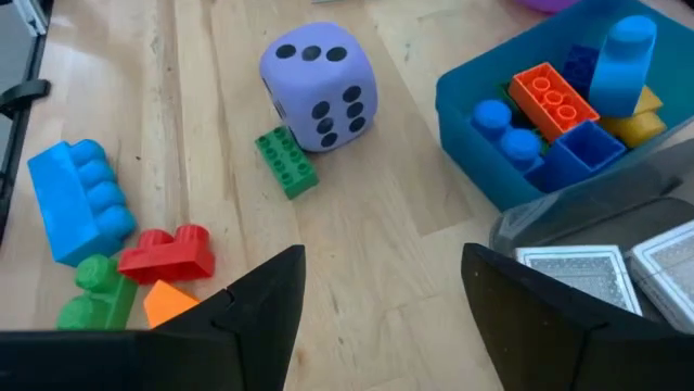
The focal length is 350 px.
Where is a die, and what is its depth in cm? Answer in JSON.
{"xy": [317, 72], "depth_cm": 26.7}
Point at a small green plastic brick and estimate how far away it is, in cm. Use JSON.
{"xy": [287, 162], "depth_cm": 30.5}
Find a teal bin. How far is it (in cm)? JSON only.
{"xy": [579, 26], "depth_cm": 30.4}
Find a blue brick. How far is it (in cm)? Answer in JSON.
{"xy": [88, 216], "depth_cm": 28.9}
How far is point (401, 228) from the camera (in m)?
0.283
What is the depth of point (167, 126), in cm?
36.9
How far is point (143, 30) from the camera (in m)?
0.455
